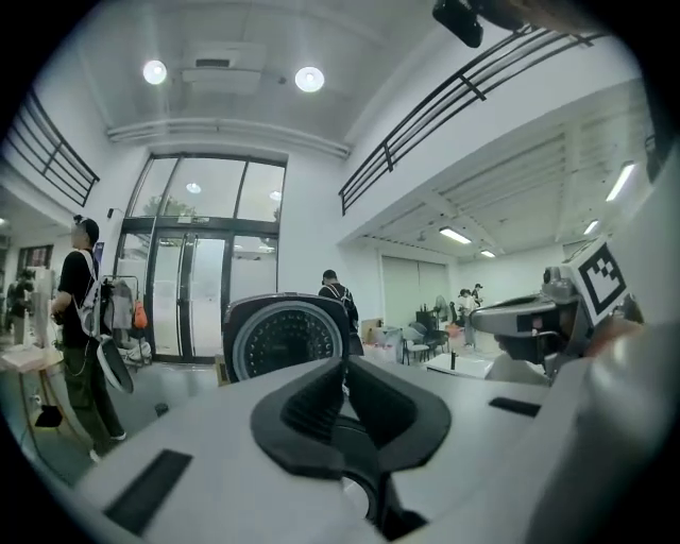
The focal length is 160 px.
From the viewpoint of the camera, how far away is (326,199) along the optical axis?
3.43m

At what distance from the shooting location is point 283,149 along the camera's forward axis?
3.02 m

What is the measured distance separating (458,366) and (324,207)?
3544 millimetres

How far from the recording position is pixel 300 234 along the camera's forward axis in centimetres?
310.4

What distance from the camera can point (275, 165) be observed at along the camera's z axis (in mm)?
3233

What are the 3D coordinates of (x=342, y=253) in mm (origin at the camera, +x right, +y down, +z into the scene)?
(-16, -482, 3423)

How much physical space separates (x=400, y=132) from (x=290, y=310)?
3049 mm

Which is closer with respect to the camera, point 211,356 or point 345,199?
point 211,356

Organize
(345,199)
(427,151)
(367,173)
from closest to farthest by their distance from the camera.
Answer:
(427,151) < (367,173) < (345,199)

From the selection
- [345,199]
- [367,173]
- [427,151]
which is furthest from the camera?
[345,199]

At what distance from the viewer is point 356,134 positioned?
2995mm

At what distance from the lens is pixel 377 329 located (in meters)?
3.19

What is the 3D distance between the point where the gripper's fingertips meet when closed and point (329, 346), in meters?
0.27

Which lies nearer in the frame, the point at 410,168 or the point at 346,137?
the point at 410,168

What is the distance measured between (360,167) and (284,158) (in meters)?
1.93

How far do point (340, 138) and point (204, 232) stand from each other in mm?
3610

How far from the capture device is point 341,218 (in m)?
3.27

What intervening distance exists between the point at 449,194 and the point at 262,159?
398.1 cm

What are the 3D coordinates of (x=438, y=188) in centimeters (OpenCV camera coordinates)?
(130.9, -120.8, 187.4)

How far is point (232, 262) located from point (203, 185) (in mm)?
1908

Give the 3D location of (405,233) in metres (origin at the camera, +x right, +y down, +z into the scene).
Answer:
(1.411, -0.974, 3.470)

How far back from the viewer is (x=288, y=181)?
3.12 metres

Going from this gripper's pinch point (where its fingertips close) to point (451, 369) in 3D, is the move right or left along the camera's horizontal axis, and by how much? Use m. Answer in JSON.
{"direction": "right", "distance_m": 0.989}

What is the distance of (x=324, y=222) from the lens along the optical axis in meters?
3.34

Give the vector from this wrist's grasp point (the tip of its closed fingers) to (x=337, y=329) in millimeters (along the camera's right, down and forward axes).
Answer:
(-22, 70, 245)

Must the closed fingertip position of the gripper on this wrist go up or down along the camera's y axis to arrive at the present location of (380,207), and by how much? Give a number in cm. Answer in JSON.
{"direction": "up", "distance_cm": 101.0}

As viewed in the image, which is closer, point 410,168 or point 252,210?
point 410,168
